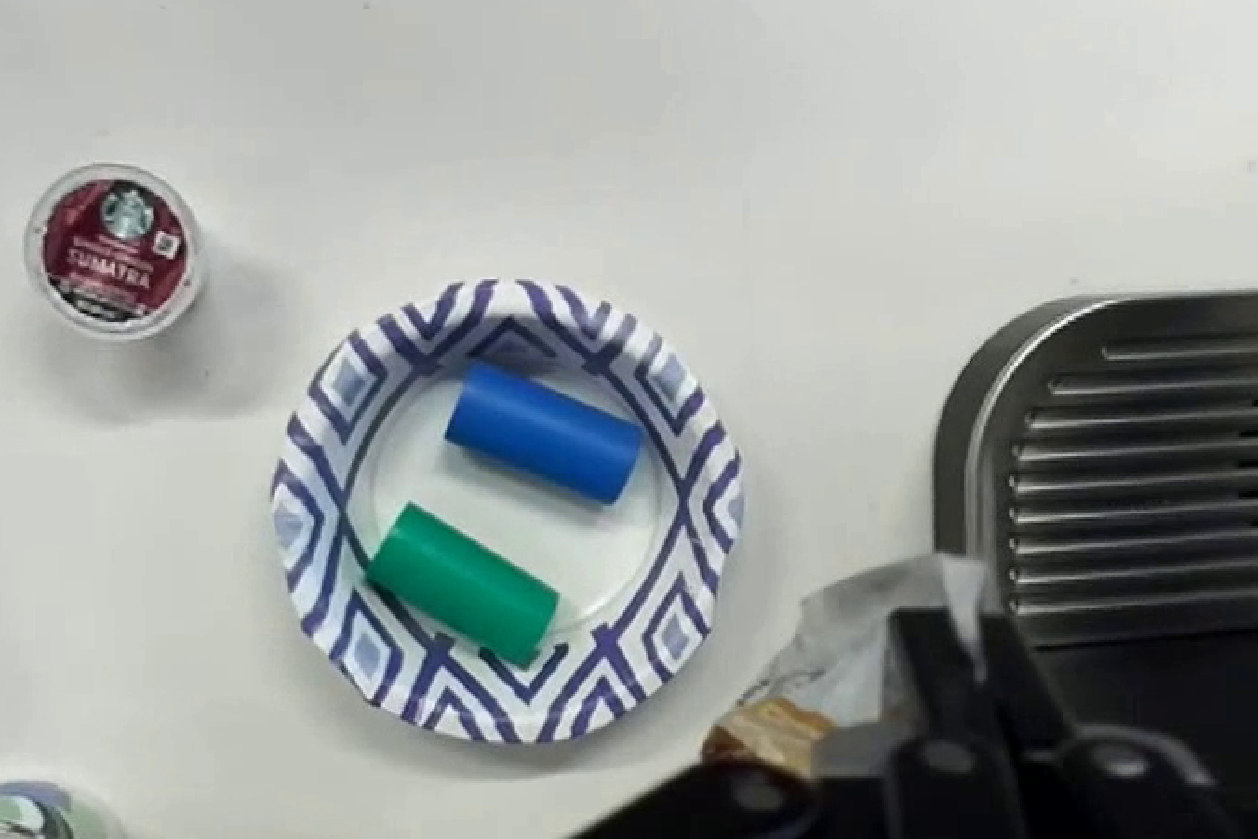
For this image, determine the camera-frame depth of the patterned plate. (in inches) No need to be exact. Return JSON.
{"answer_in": 18}

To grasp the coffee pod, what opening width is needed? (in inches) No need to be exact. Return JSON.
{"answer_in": 2}

